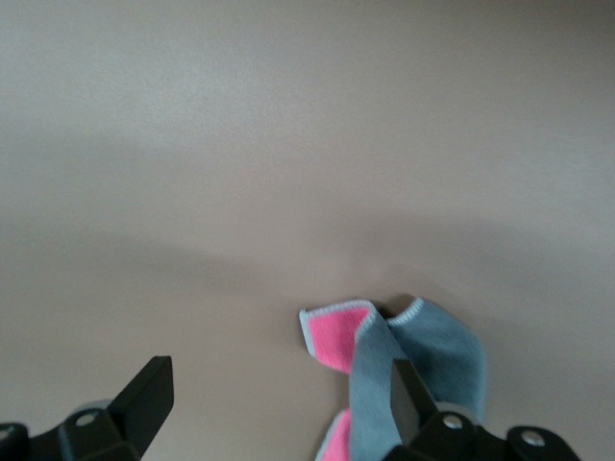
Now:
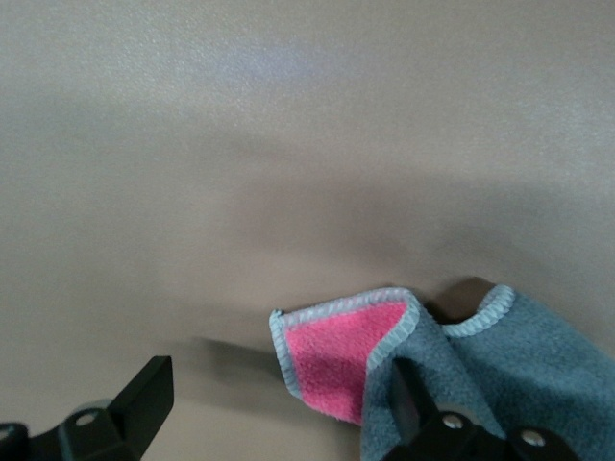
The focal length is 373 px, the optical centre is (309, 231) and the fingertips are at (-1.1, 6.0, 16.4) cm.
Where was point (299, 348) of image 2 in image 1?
[315, 330]
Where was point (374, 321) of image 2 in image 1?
[354, 316]
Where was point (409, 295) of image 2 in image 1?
[370, 304]
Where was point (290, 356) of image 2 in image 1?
[310, 334]
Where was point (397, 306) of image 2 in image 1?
[365, 309]
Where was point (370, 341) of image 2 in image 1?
[352, 328]
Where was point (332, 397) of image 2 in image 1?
[332, 357]
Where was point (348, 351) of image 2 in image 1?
[341, 334]
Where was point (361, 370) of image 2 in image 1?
[347, 341]
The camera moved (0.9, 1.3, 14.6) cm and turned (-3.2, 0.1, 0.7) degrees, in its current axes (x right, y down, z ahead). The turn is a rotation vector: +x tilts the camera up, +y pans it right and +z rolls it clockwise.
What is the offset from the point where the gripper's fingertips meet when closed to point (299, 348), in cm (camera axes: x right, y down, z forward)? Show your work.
In image 1: (315, 330)
Lens distortion: small
Corrected for the turn = (315, 330) rotated by (3.2, -0.1, -0.7) degrees = (315, 308)
Disparity in y = 308 - 348 = -40 px
Pixels from centre = 308 - 231 = 77 px
Depth = (focal length * move down - pixels from centre * move ahead) / disparity = (373 * 1.3 - 77 * 14.6) / (-40) = (484.9 - 1124.2) / (-40) = -639.3 / (-40) = 16.0 cm
Right of the camera = (x - centre x) * depth / focal length = (299 - 309) * 16.0 / 373 = -0.4 cm
Down from the camera = (y - centre y) * depth / focal length = (348 - 231) * 16.0 / 373 = 5.0 cm
From the fingertips = (right, down, depth) - fingertips = (-0.4, 5.0, 16.0) - (-1.1, 6.0, 16.4) = (0.7, -1.0, -0.4) cm
Between the fingers? maybe
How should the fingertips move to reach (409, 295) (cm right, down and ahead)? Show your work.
In image 1: (370, 304)
Lens distortion: small
Corrected for the turn = (370, 304) rotated by (3.2, -0.1, -0.7) degrees = (370, 282)
Disparity in x = 370 - 409 = -39 px
Pixels from centre = 370 - 309 = 61 px
Depth = (focal length * move right - pixels from centre * move ahead) / disparity = (373 * 0.9 - 61 * 14.6) / (-39) = (335.7 - 890.6) / (-39) = -554.9 / (-39) = 14.2 cm
Right of the camera = (x - centre x) * depth / focal length = (409 - 309) * 14.2 / 373 = 3.8 cm
Down from the camera = (y - centre y) * depth / focal length = (295 - 231) * 14.2 / 373 = 2.4 cm
From the fingertips = (right, down, depth) - fingertips = (3.8, 2.4, 14.2) - (-1.1, 6.0, 16.4) = (4.9, -3.6, -2.2) cm
Between the fingers? no
